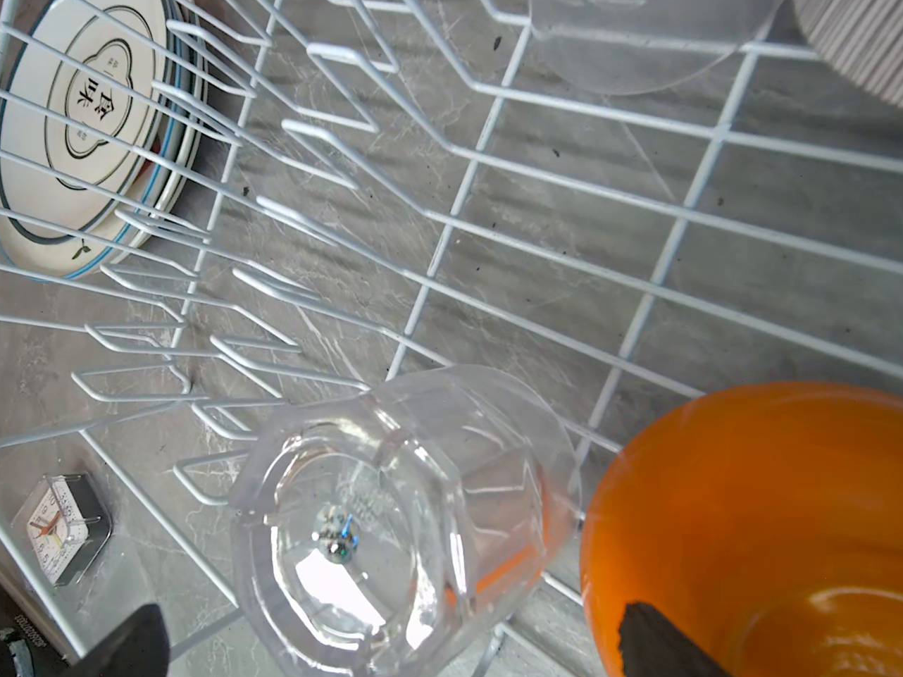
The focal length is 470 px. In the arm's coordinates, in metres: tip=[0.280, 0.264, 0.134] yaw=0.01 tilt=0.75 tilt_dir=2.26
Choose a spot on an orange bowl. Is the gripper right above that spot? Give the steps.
Orange bowl: at (857, 554)
Spot straight below the gripper: (406, 613)
Gap right in the picture ≈ 0.081 m
Gap up in the picture ≈ 0.014 m
Picture right, in the arm's axes = (cos(yaw), sin(yaw)) = (cos(0.01), sin(0.01)) = (1.000, 0.010)
Picture up, in the arm's axes = (-sin(yaw), cos(yaw)) = (-0.010, 1.000)
Move = gap right × picture right + gap up × picture up = 0.081 × (1.000, 0.010) + 0.014 × (-0.010, 1.000) = (0.081, 0.015) m
New position = tip + move = (0.280, 0.264) + (0.081, 0.015) = (0.361, 0.279) m
Distance to move = √(0.081² + 0.015²) = 0.082 m
Lined up (within 0.02 m)? 0.082 ≥ 0.02, so no
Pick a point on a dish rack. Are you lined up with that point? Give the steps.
Dish rack: at (214, 310)
Spot straight below the gripper: (406, 613)
Gap right in the picture ≈ -0.196 m
Gap up in the picture ≈ 0.097 m
Picture right, in the arm's axes = (cos(yaw), sin(yaw)) = (cos(0.01), sin(0.01)) = (1.000, 0.010)
Picture up, in the arm's axes = (-sin(yaw), cos(yaw)) = (-0.010, 1.000)
Move = gap right × picture right + gap up × picture up = -0.196 × (1.000, 0.010) + 0.097 × (-0.010, 1.000) = (-0.197, 0.095) m
New position = tip + move = (0.280, 0.264) + (-0.197, 0.095) = (0.083, 0.359) m
Distance to move = √((-0.197)² + 0.095²) = 0.219 m
Lined up (within 0.02 m)? 0.219 ≥ 0.02, so no
